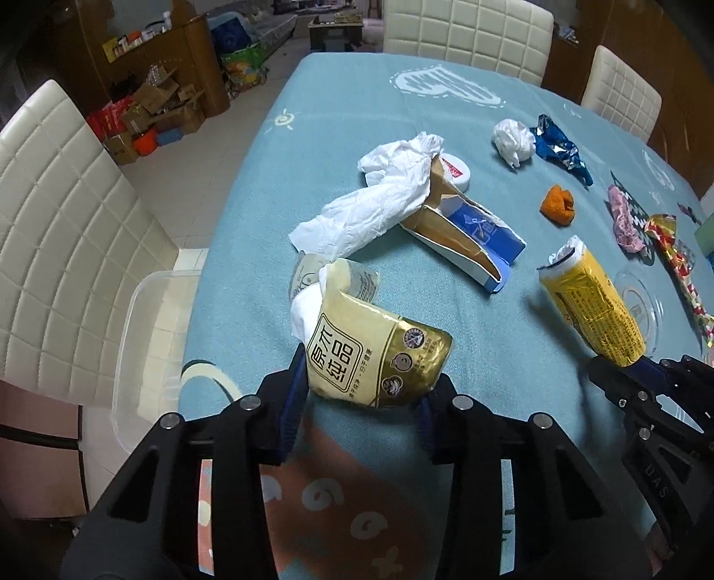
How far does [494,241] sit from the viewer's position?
16.2cm

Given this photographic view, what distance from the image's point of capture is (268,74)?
197.2 cm

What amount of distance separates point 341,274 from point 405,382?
45 millimetres

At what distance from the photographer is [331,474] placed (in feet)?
0.372

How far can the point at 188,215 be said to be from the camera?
1.187m

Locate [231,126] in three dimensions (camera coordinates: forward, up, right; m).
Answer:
(1.529, 1.104, -0.861)

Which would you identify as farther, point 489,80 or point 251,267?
point 489,80

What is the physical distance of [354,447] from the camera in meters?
0.120

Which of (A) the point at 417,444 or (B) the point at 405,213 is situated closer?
(A) the point at 417,444

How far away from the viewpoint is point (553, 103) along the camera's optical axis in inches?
12.62

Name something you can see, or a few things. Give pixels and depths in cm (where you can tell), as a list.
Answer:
- blue tablecloth (338, 89): 27.4 cm
- white tissue (379, 200): 14.4 cm
- clear plastic bin (151, 348)
- torn blue carton (472, 237)
- white chair (62, 214)

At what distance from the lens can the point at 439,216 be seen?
0.149 meters

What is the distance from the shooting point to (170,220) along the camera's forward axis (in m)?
1.178

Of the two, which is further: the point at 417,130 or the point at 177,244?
the point at 177,244

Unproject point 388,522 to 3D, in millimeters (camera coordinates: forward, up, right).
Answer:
(101, -119, 16)

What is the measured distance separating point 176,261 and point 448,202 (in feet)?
1.944

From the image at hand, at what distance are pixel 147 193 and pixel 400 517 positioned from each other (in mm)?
1913

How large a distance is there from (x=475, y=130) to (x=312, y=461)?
0.316 m
